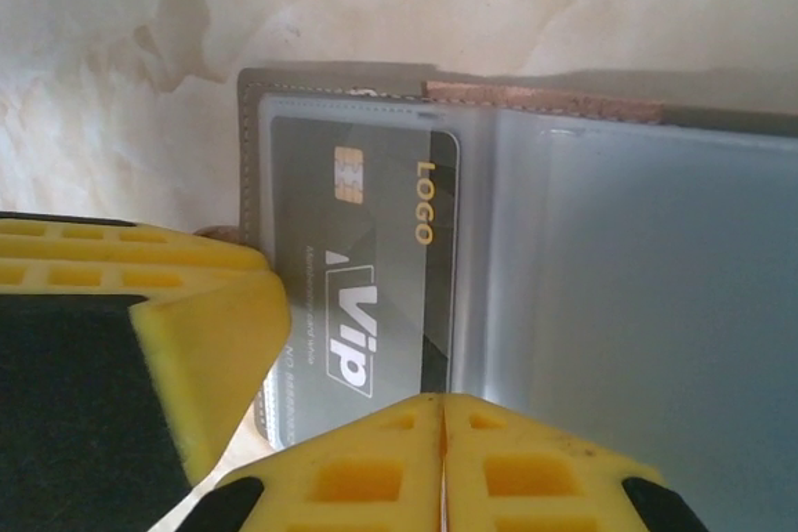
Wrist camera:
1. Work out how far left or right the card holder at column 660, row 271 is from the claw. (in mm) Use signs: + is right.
+33
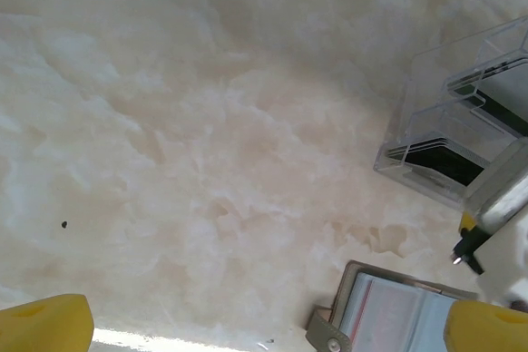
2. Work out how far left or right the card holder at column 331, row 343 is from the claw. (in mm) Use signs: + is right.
+47
